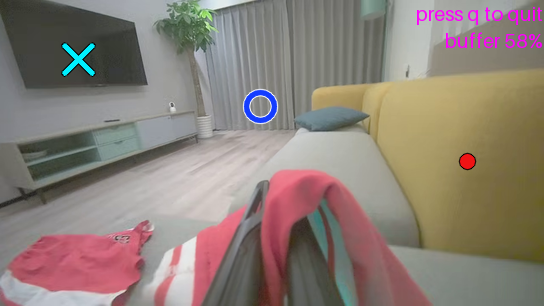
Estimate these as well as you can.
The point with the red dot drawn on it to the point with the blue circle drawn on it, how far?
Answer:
3.72 m
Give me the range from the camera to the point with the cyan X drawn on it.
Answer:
1.91 m
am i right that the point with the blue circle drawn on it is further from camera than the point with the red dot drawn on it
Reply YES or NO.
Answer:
YES
